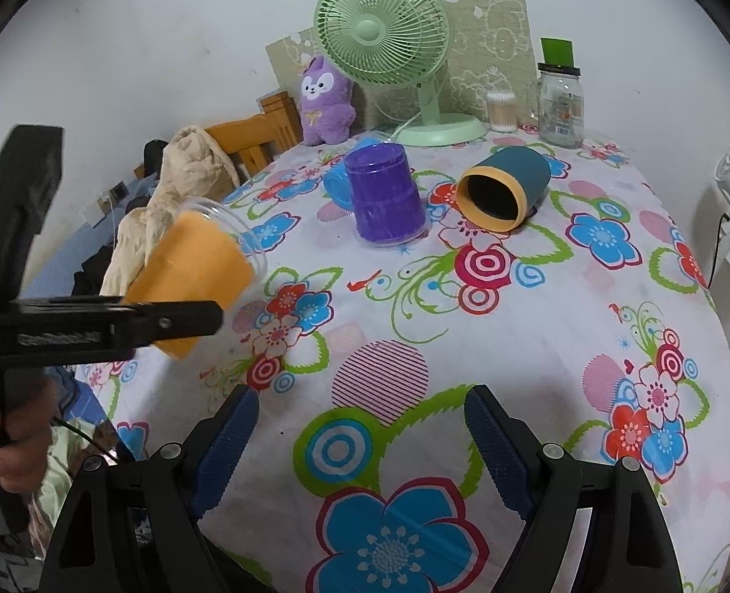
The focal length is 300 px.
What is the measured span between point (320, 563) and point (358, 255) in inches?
9.44

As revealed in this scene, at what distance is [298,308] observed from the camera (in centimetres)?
24.3

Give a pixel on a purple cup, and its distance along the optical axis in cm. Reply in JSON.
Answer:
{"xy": [386, 196], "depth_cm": 23.8}

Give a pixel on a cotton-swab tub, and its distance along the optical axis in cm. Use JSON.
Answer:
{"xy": [501, 112], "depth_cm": 42.9}

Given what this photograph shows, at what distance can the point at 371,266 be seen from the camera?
25.7cm

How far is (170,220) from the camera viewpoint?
25.37 inches

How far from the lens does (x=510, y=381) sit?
155mm

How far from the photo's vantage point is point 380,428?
0.513 ft

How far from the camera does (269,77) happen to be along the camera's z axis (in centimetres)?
60.5

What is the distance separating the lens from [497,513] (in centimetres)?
10.7

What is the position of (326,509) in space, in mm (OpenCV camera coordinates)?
(-20, 111, 128)

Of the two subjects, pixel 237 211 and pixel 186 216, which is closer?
pixel 186 216

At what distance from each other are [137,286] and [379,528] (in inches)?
7.20

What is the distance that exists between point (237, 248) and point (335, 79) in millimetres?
543

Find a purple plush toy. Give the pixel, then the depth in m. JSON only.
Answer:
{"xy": [324, 102], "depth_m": 0.529}

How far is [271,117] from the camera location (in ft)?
2.117

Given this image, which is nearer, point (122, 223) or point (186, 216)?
point (186, 216)

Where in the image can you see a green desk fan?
[388, 46]

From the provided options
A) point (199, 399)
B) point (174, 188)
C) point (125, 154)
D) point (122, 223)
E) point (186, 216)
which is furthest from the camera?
point (125, 154)

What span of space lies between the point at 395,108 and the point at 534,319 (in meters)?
0.591

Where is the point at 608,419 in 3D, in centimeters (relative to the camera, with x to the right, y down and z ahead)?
(13.7, 6.7, 11.7)
